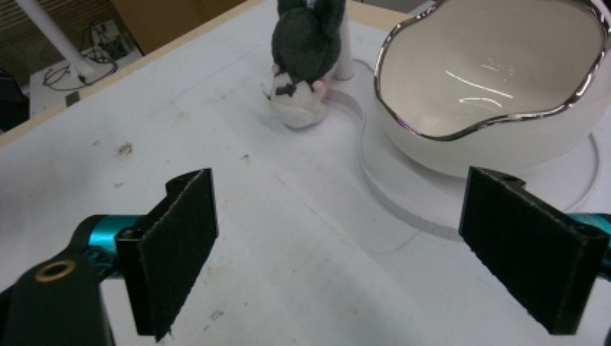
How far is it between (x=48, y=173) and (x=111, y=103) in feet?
0.41

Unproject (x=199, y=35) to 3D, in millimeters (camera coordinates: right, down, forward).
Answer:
(-187, -243, 551)

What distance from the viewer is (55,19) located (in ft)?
6.37

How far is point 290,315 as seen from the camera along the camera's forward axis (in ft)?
0.66

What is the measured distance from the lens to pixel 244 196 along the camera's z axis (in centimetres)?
27.2

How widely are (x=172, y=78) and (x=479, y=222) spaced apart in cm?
44.8

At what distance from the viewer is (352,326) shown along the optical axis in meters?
0.19

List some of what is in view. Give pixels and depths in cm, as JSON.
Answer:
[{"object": "toy", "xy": [306, 49], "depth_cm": 25.5}, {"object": "bowl", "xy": [489, 80], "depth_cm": 23.5}]

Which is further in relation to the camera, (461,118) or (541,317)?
(461,118)

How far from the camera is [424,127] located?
25.2 cm

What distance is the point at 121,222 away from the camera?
7.4 cm

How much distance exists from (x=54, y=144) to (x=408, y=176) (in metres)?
0.43

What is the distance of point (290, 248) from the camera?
23.1cm

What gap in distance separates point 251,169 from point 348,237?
0.12m

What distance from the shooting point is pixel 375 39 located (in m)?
0.39

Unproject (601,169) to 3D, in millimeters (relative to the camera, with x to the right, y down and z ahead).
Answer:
(207, -2, 217)

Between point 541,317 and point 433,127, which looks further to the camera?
point 433,127

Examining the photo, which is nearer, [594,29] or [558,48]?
[594,29]
